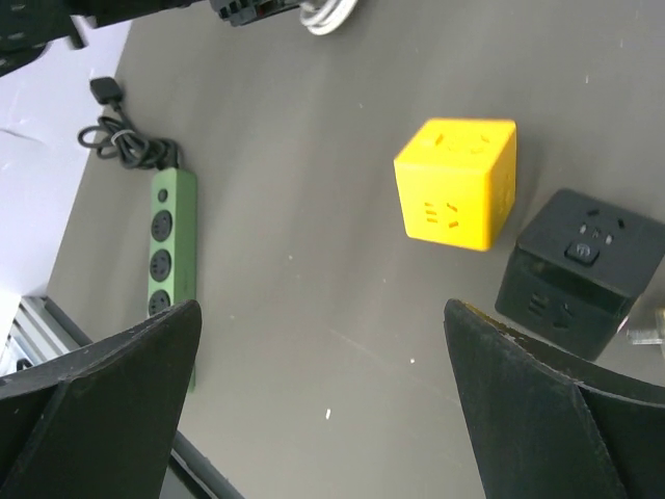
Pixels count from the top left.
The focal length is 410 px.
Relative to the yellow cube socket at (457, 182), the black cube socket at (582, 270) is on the right in the image.
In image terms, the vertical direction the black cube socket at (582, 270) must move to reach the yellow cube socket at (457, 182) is up.
